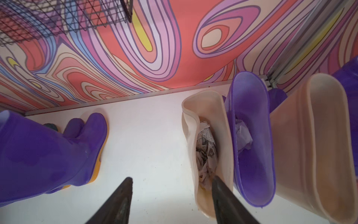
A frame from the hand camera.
how far left or right do the fingers have to go to be in line with the paper-stuffed end beige boot at (207, 116)
Answer in a sentence.
Answer: The horizontal offset in the image from the tool tip to the paper-stuffed end beige boot at (207, 116) is 6.6 centimetres right.
How much further along its pointing direction must the tool tip go to reach the level of the paper-stuffed end beige boot at (207, 116)? Answer in a sentence.
Answer: The along-axis distance from the fingertips to the paper-stuffed end beige boot at (207, 116) works out to 15.5 centimetres.
